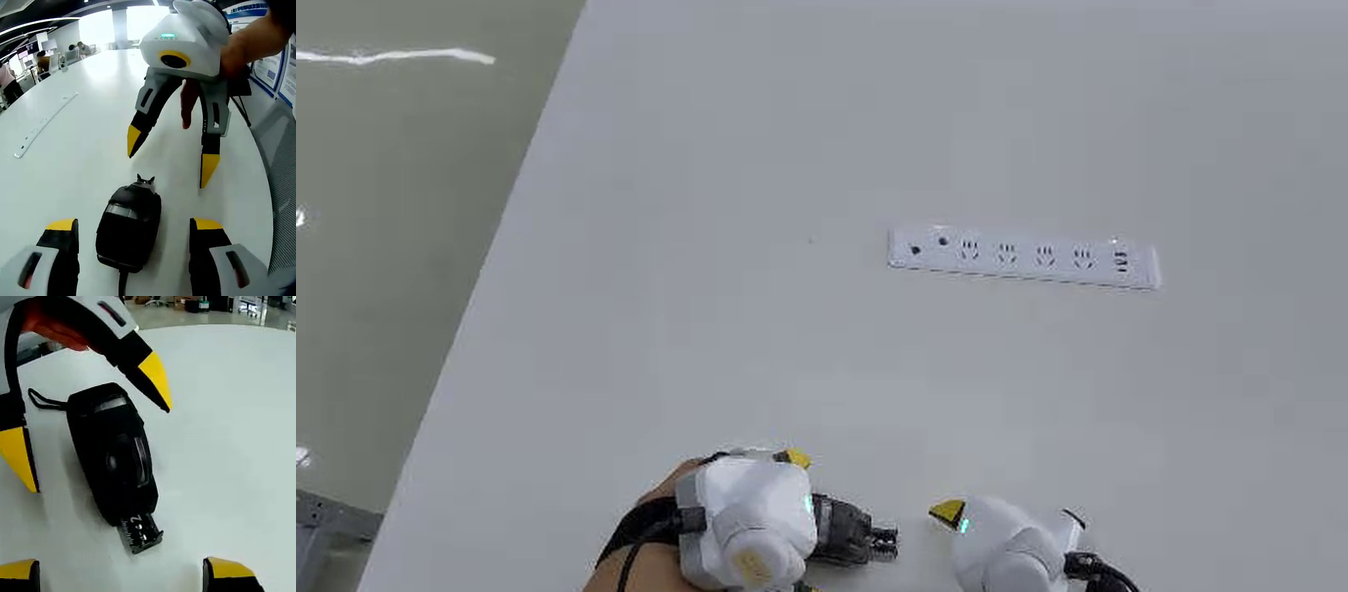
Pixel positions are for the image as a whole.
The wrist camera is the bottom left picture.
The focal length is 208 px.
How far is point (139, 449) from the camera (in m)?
0.120
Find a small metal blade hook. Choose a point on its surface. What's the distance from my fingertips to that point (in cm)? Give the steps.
Where the fingertips would meet: pixel (129, 558), depth ≈ 12.5 cm
Small metal blade hook: pixel (139, 533), depth ≈ 14.1 cm
Forward = object depth − fingertip depth = 14.1 − 12.5 = 1.6 cm
Right of the fingertips ≈ 0.7 cm
Down from the fingertips ≈ -1.2 cm
Distance = √(forward² + right² + down²) = √(1.6² + 0.7² + (-1.2)²) = 2.1 cm
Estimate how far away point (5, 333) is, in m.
0.097
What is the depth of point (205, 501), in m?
0.164
